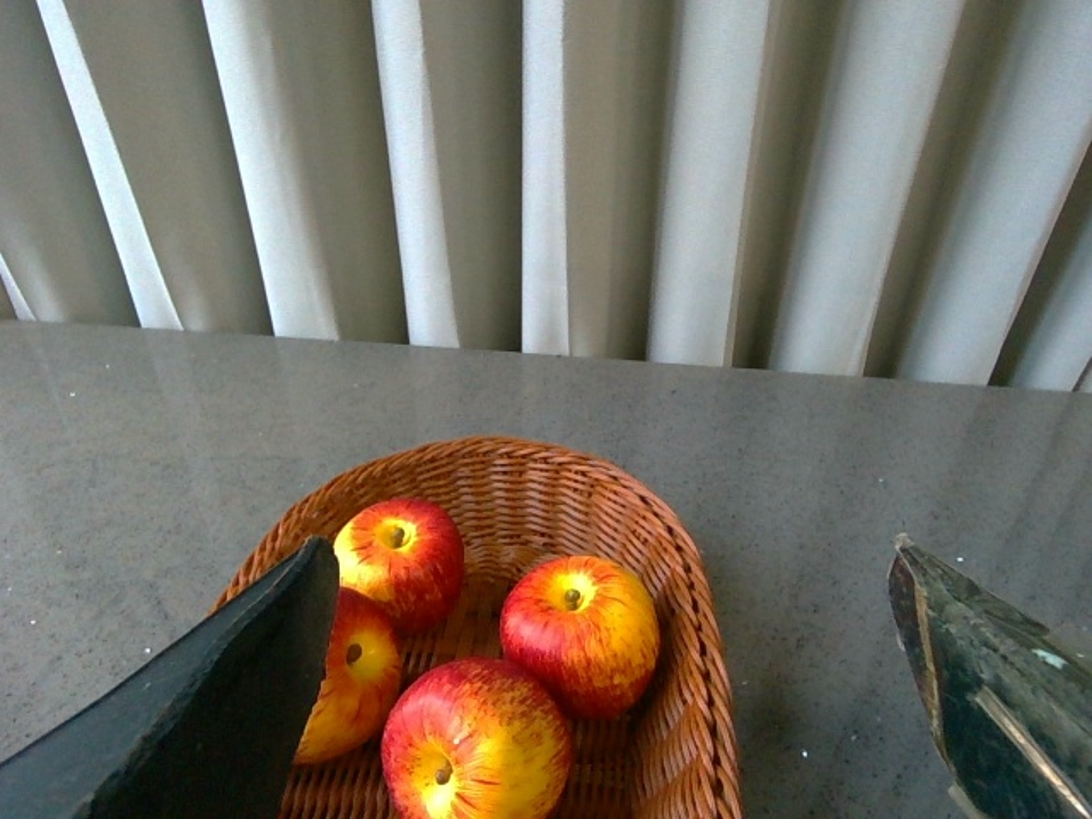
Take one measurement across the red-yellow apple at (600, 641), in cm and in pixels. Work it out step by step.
Real span ≈ 7.2 cm
Edge pixels: (524, 576), (649, 683)
Apparent span = √((649 − 524)² + (683 − 576)²) = 165 px
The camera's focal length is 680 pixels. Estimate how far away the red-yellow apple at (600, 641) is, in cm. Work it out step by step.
Depth = focal length × real span ÷ apparent span = 680 × 7.2 ÷ 165 = 29.7 cm
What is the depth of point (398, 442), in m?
0.56
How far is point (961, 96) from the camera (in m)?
0.55
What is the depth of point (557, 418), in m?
0.60
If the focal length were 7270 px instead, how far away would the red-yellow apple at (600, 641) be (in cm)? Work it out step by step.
Depth = focal length × real span ÷ apparent span = 7270 × 7.2 ÷ 165 = 317.2 cm
